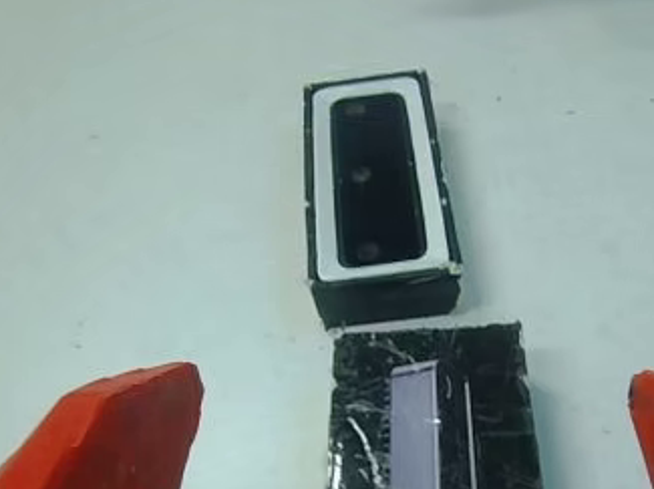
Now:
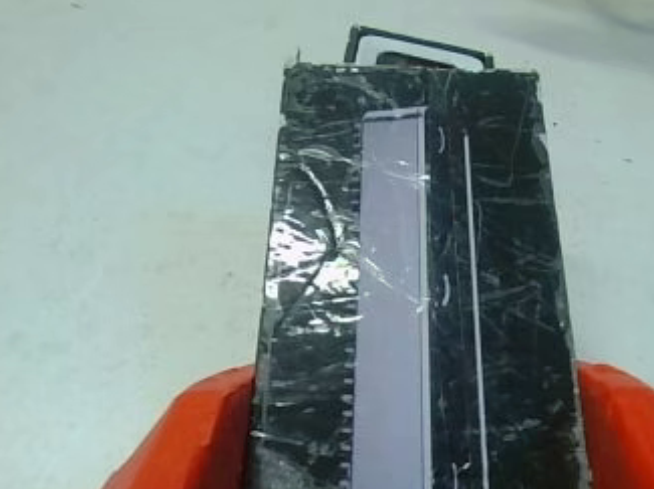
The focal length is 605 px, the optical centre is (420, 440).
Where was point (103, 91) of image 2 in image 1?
[131, 201]
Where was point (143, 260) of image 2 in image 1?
[198, 337]
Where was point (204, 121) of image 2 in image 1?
[211, 202]
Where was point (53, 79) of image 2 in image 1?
[93, 203]
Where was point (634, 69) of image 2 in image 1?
[571, 3]
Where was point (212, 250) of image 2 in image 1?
[243, 313]
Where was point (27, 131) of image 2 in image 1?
[90, 256]
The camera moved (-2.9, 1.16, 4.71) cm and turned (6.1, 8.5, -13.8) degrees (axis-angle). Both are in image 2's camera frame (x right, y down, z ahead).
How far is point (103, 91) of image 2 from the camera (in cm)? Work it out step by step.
In image 1: (131, 201)
Lens distortion: small
With the camera's turn undone = (131, 201) rotated by (-6.1, -8.5, 13.8) degrees = (91, 183)
Disparity in y = 183 − 91 = 92 px
Pixels from centre = 183 − 440 = -257 px
Depth = (focal length × move down − pixels from centre × move ahead) / disparity = (605 × 1.16 − (-257) × 4.71) / 92 = (701.8 − (-1210.47)) / 92 = 1912.27 / 92 = 20.8 cm
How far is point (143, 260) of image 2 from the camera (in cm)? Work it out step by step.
In image 1: (198, 337)
Lens distortion: small
With the camera's turn undone = (198, 337) rotated by (-6.1, -8.5, 13.8) degrees = (121, 334)
Disparity in y = 334 − 260 = 74 px
Pixels from centre = 334 − 440 = -106 px
Depth = (focal length × move down − pixels from centre × move ahead) / disparity = (605 × 1.16 − (-106) × 4.71) / 74 = (701.8 − (-499.26)) / 74 = 1201.06 / 74 = 16.2 cm
